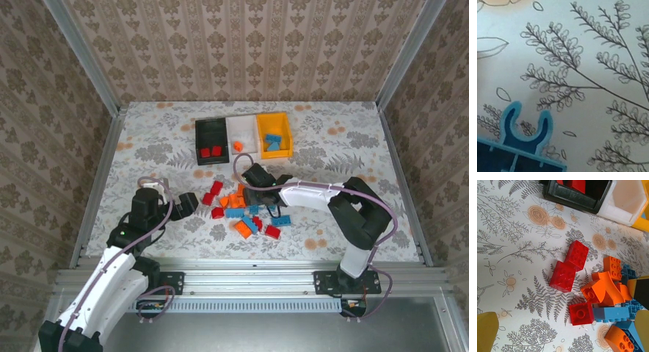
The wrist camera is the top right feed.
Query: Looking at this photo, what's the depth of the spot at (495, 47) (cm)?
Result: 11.8 centimetres
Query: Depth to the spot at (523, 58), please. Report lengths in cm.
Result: 11.8 centimetres
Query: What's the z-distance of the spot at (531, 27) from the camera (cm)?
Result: 12.0 centimetres
